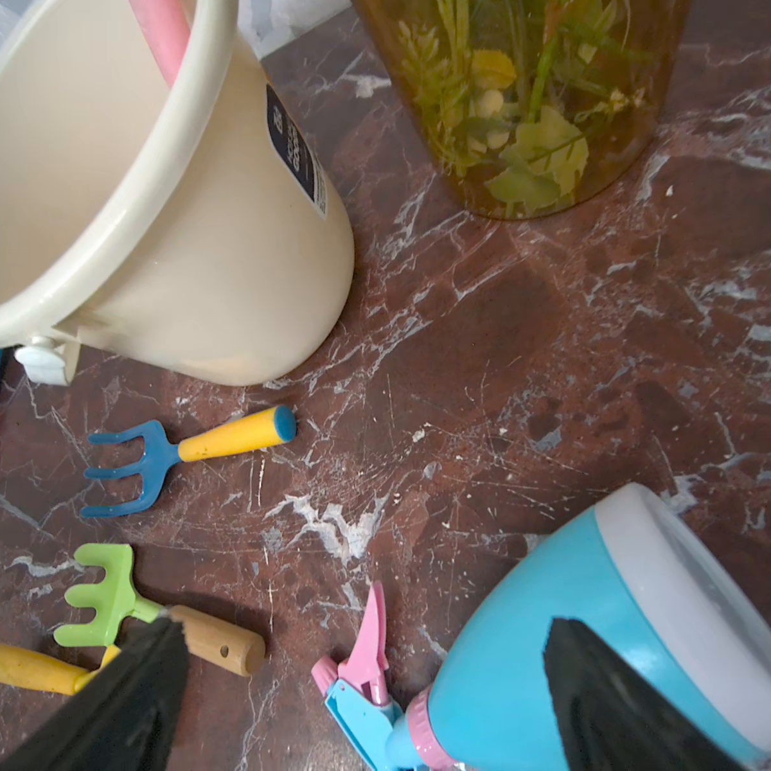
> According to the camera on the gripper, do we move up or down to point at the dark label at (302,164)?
Go up to aim at the dark label at (302,164).
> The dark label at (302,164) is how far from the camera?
I'd say 0.244 m.
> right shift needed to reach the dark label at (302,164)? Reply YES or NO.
NO
